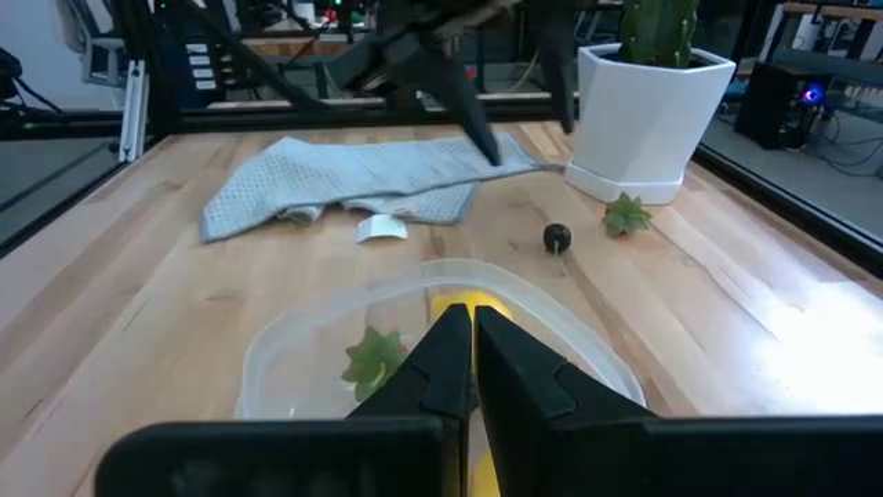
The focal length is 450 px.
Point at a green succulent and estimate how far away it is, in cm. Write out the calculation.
Pixel: (628, 214)
Edge pixels: (606, 229), (642, 205)
Size in the image = √((642 − 606)² + (229 − 205)²) = 43 px
Actual size ≈ 3.7 cm
Distance from the camera = focal length × actual size ÷ size in the image = 450 × 3.7 ÷ 43 = 38.7 cm
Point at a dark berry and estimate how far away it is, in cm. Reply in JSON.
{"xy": [555, 238], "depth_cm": 38.7}
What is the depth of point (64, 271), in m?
0.37
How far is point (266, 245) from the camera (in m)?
0.41
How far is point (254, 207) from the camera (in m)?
0.44
